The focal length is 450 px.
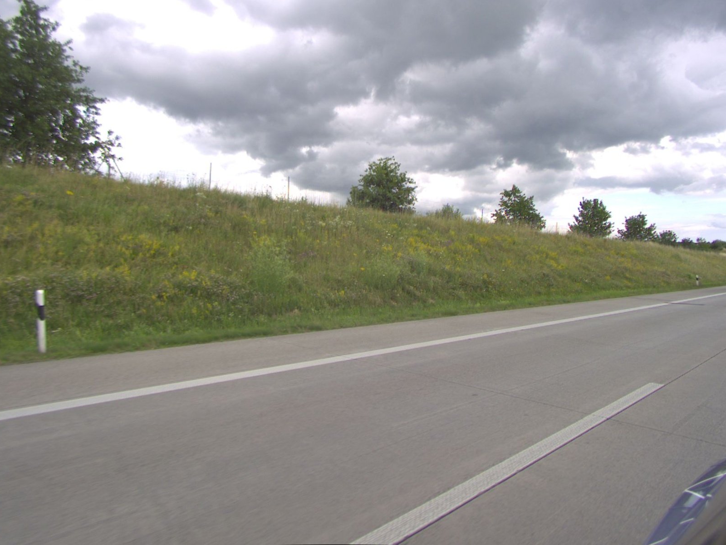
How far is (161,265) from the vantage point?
45.3 ft

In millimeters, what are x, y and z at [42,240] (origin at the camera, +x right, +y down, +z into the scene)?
(-9221, -878, 12445)

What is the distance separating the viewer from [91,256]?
12.7m

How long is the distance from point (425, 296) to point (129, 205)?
483 inches

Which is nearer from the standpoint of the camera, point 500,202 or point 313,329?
point 313,329

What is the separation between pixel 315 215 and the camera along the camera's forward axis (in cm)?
2382

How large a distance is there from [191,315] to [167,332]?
3077 mm

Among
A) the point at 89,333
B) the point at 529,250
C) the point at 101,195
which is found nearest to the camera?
the point at 89,333

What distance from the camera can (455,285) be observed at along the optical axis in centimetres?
2162

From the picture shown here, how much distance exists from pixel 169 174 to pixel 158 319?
446 inches

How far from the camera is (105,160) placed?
21.1 meters

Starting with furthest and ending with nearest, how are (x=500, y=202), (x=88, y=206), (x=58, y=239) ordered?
(x=500, y=202) → (x=88, y=206) → (x=58, y=239)

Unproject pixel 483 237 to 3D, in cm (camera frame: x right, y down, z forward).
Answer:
(868, -245, 3308)

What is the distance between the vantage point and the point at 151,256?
14.2 meters

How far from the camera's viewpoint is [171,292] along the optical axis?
12404 millimetres

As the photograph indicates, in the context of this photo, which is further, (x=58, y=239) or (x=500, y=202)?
(x=500, y=202)

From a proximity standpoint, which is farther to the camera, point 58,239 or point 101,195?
point 101,195

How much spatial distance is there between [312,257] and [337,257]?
1.38 m

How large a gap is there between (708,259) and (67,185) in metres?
96.0

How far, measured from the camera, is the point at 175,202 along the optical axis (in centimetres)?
1890

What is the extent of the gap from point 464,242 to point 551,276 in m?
5.82

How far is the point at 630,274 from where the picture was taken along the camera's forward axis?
4100cm

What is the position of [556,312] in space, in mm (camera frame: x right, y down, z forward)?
(6456, 1276, 15448)
